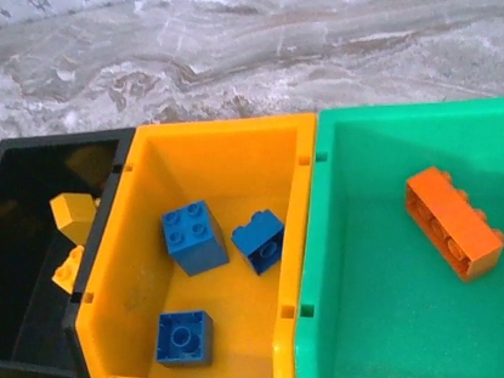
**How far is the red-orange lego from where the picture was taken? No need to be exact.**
257 mm.

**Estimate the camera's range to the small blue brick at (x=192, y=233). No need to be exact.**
306 mm.

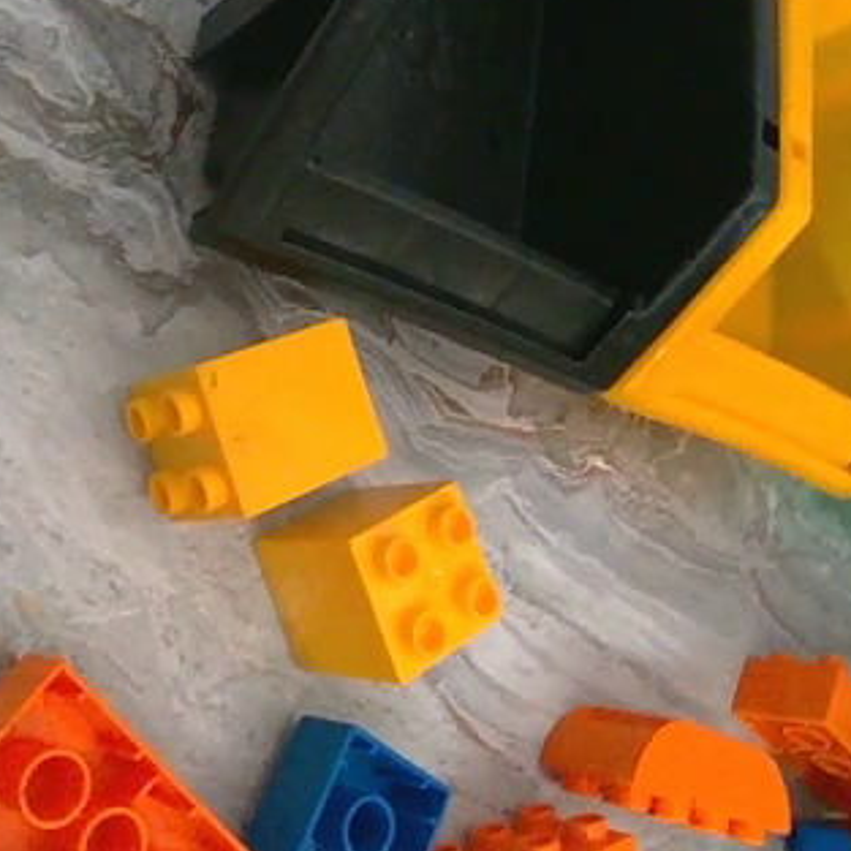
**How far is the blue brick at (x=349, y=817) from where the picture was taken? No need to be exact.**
219 mm.

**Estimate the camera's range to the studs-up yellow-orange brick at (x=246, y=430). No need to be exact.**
211 mm.

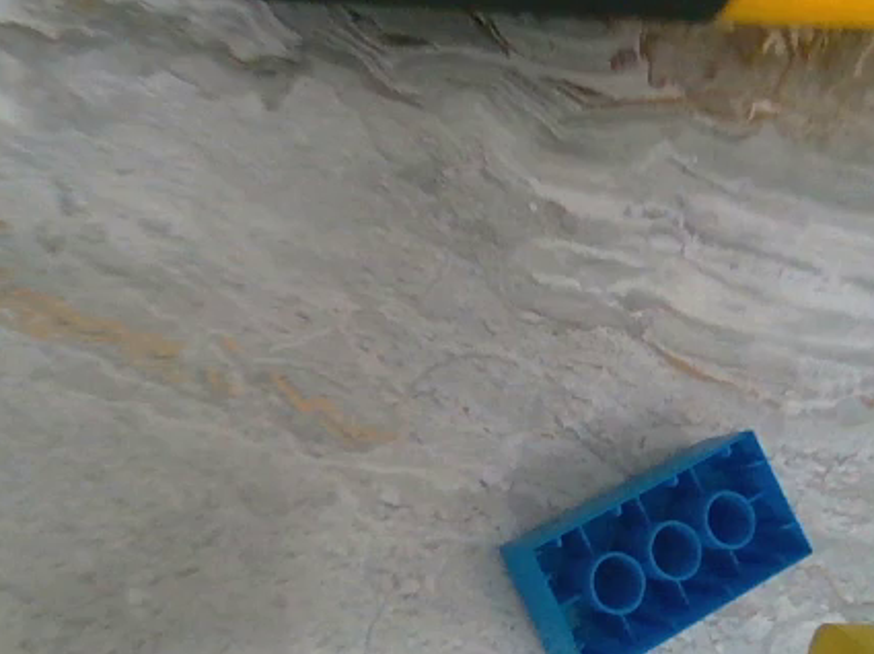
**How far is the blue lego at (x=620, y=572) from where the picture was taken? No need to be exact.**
181 mm.

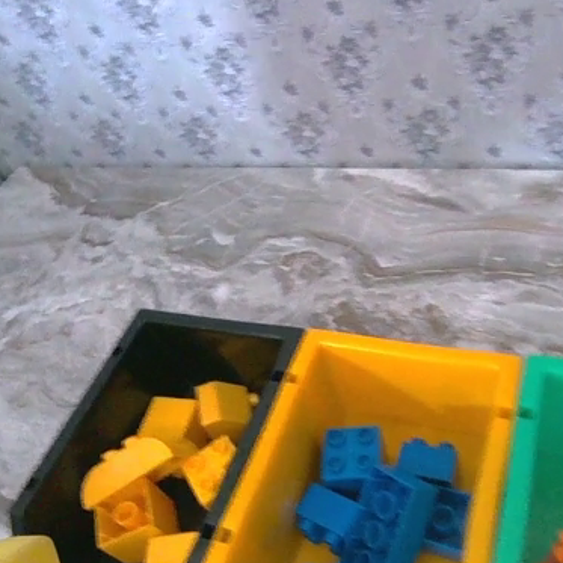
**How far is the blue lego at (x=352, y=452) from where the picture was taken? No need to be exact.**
324 mm.

